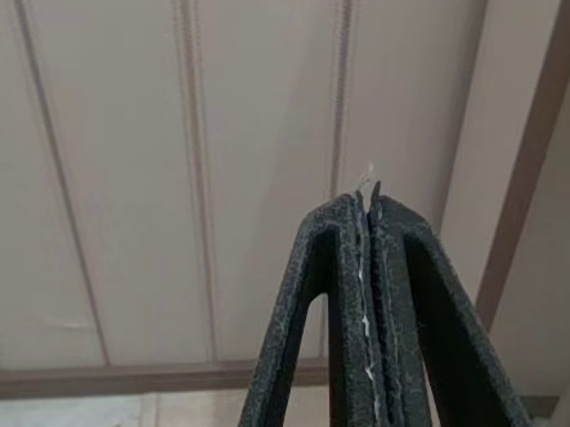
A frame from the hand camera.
For point (478, 81) versus point (312, 188), the deeper object is point (312, 188).
For point (155, 116) versus point (233, 354), the deeper object is point (233, 354).
Point (390, 163) is at a depth of 30 inches.
The distance between the camera and point (89, 120) comes out to 28 inches.
